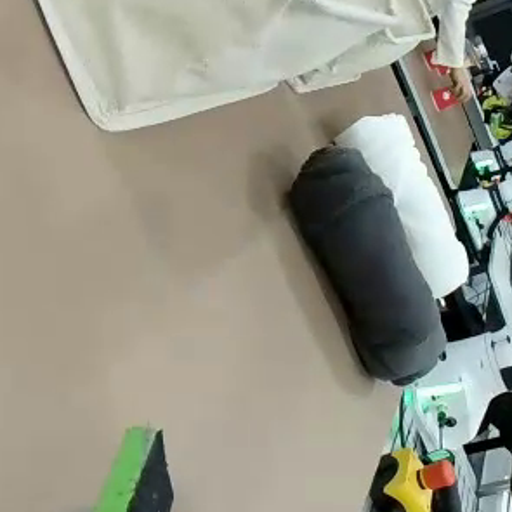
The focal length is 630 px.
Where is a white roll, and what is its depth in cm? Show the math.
Location: (386, 141)
Opposite edges: (363, 119), (466, 280)
Size in pixels = sqrt((466 - 363)**2 + (280 - 119)**2) = 191 px
Actual size ~ 21.0 cm
Distance = focal length * actual size / size in pixels = 630 * 21.0 / 191 = 69.3 cm
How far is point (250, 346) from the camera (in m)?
0.385
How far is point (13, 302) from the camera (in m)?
0.232
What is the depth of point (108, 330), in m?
0.279
